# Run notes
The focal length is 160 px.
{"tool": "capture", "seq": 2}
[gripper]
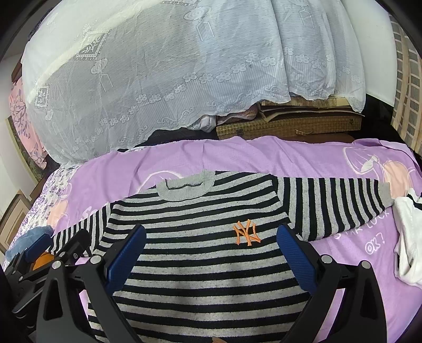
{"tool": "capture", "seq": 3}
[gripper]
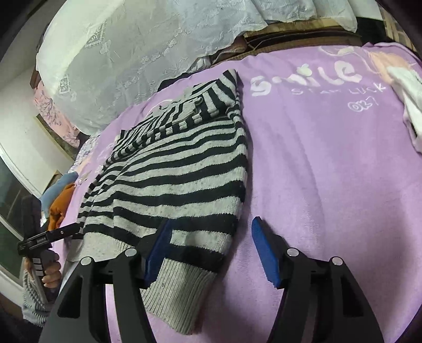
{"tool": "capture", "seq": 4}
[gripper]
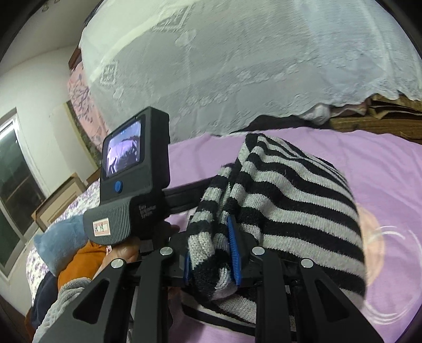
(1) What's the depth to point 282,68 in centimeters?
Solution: About 40.0 cm.
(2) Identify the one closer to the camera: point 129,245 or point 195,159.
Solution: Point 129,245.
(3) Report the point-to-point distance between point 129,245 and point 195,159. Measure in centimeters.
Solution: About 34.7 cm.
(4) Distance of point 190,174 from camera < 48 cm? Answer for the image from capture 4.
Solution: Yes.
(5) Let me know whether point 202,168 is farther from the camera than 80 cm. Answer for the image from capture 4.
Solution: No.
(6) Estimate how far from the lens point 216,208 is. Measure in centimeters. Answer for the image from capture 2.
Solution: About 33.6 cm.
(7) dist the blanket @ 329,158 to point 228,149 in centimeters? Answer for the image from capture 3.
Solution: About 10.8 cm.
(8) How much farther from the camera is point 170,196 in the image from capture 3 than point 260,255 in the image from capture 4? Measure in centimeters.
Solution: 9.8 cm.
